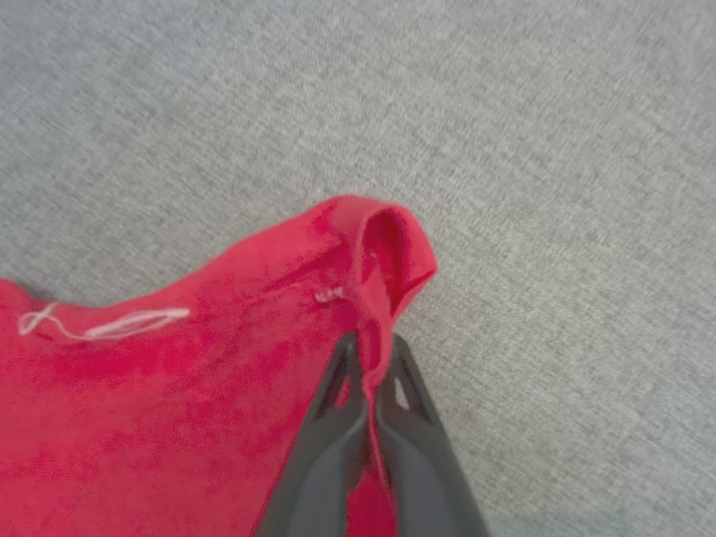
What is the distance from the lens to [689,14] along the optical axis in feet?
0.520

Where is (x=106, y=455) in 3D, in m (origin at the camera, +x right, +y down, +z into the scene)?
(-0.065, 0.048, 0.119)

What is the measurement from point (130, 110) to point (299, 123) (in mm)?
47

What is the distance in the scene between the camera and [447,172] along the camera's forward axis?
0.456 feet

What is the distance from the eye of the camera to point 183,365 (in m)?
0.123

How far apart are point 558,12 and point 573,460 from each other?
0.133 m

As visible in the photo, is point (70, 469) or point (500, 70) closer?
point (70, 469)

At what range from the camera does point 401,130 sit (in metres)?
0.140

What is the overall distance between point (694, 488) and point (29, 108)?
0.215 meters

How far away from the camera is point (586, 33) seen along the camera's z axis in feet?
0.498

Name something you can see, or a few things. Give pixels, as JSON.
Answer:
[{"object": "hem", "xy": [384, 243]}]

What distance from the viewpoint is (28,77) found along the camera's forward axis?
0.449 ft

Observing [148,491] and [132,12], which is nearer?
[148,491]

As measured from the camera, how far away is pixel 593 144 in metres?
0.144

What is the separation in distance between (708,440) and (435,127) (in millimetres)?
117

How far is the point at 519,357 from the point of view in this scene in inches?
5.19

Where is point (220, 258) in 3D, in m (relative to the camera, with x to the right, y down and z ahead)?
(-0.034, -0.002, 0.120)
